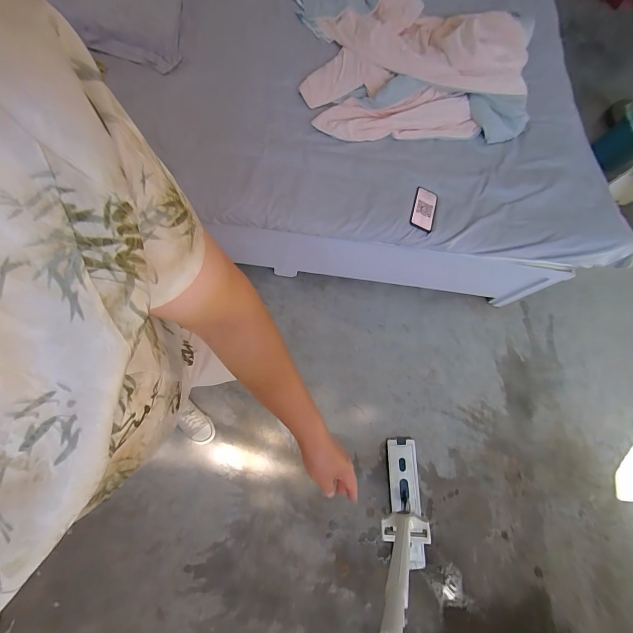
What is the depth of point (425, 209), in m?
1.062
